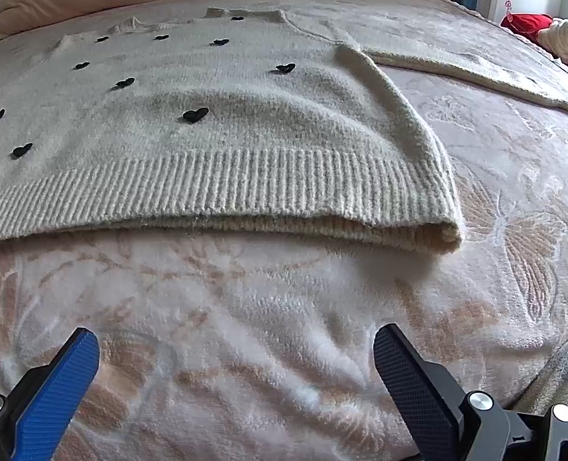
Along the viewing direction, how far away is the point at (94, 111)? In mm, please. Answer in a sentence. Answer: From the lens, the point at (94, 111) is about 278 millimeters away.
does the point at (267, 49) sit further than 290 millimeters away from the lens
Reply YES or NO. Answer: YES.
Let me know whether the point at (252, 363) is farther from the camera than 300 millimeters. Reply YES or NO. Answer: NO.
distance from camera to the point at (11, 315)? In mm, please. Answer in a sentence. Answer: The image puts the point at (11, 315) at a depth of 137 millimeters.
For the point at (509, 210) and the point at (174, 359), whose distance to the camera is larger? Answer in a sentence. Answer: Of the point at (509, 210) and the point at (174, 359), the one with the larger depth is the point at (509, 210).
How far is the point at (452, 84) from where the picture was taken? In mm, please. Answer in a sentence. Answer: The distance from the camera to the point at (452, 84) is 378 millimeters.
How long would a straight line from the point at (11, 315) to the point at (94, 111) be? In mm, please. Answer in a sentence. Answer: Going straight from the point at (11, 315) to the point at (94, 111) covers 219 millimeters.
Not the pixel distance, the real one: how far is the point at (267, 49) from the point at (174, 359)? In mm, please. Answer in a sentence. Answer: A string stretched from the point at (267, 49) to the point at (174, 359) would measure 391 millimeters.
